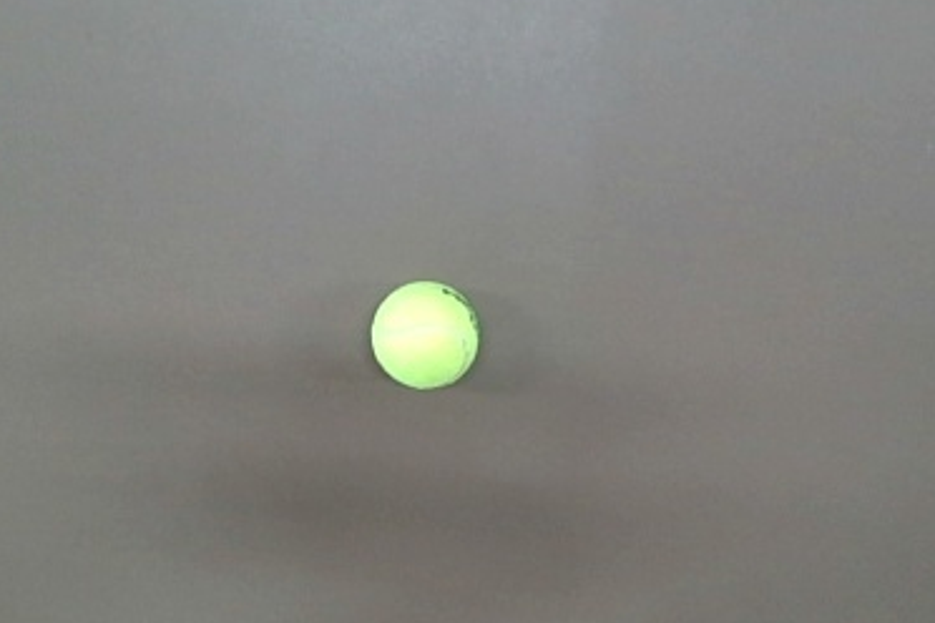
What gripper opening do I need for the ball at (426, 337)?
It's about 6.7 cm across.
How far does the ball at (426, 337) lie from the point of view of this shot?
Estimated at 58.5 cm.
